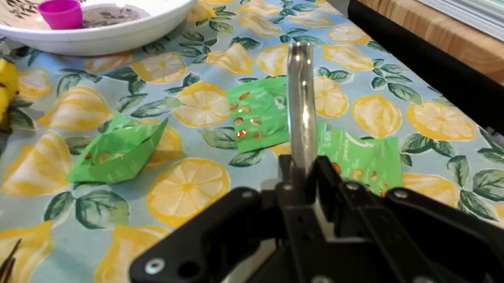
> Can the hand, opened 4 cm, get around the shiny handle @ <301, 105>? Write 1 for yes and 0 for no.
1
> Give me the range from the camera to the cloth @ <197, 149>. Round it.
Roughly 32 cm from the viewpoint.
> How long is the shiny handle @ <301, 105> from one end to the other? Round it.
Best guess, 8 cm.
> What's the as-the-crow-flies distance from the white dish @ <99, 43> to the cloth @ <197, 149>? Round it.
approx 20 cm
